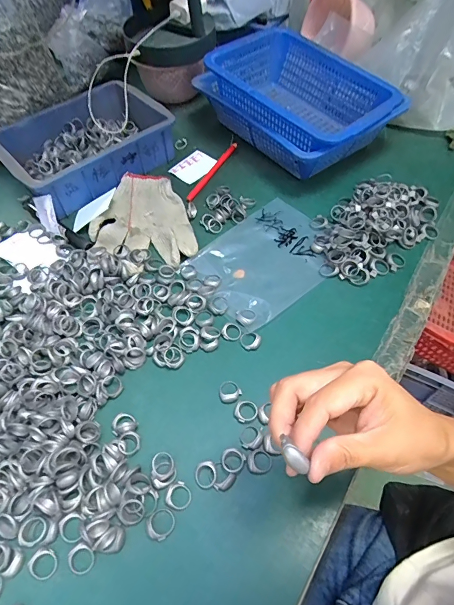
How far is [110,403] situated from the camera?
39.9 cm

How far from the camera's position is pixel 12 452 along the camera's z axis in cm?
36.2

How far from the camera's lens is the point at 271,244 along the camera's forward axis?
526mm

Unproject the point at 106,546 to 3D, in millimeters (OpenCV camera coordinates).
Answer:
(-102, 207, 320)

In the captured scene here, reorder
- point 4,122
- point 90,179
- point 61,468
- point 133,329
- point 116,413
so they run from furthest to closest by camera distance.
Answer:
point 4,122 → point 90,179 → point 133,329 → point 116,413 → point 61,468

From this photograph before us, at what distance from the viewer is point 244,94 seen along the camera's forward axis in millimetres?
581

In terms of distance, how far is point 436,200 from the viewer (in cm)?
54.9

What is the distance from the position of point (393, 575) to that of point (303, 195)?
0.487 metres

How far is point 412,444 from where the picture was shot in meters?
0.219

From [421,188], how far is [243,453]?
0.462 metres

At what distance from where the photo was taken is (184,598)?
0.305 meters

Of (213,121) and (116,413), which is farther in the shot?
(213,121)

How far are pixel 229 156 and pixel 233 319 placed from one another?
1.098 ft

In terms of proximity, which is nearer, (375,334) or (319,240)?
(375,334)

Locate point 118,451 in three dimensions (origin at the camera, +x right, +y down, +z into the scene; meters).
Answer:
(-0.104, 0.143, 0.361)

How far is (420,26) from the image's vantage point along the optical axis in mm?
706

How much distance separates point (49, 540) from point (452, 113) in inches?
33.27

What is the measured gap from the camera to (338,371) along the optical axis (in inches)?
9.51

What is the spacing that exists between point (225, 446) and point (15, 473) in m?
0.194

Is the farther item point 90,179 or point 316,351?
point 90,179

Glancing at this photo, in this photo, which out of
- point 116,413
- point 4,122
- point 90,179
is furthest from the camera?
point 4,122

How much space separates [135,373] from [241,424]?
0.428ft

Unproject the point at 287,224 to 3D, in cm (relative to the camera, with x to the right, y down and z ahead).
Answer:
(8.7, -11.2, 54.0)
